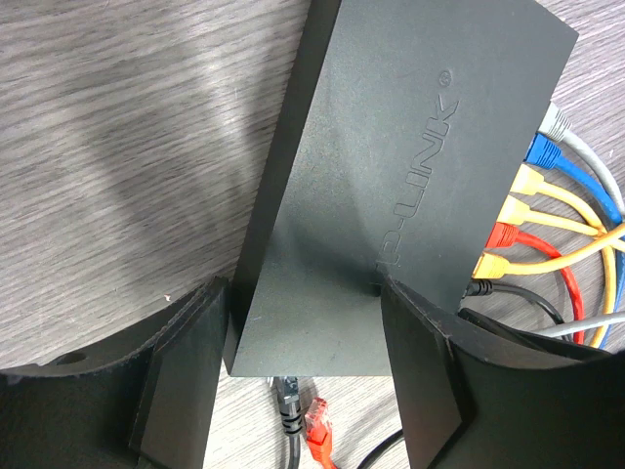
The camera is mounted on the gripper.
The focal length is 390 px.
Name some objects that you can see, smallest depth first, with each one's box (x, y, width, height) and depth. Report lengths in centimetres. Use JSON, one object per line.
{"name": "blue ethernet cable", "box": [525, 134, 100, 215], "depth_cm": 17.1}
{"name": "yellow ethernet cable", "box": [511, 165, 105, 183], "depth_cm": 17.8}
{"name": "yellow ethernet cable", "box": [497, 195, 128, 56], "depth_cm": 18.1}
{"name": "red ethernet cable", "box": [485, 223, 100, 121], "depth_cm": 18.6}
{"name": "yellow ethernet cable", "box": [474, 224, 151, 54], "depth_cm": 18.6}
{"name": "red ethernet cable", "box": [305, 398, 32, 71], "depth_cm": 18.8}
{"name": "black cable", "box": [288, 434, 13, 35], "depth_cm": 19.2}
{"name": "black cable", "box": [466, 279, 107, 63], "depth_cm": 19.6}
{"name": "black cable", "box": [357, 429, 47, 40], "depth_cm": 21.4}

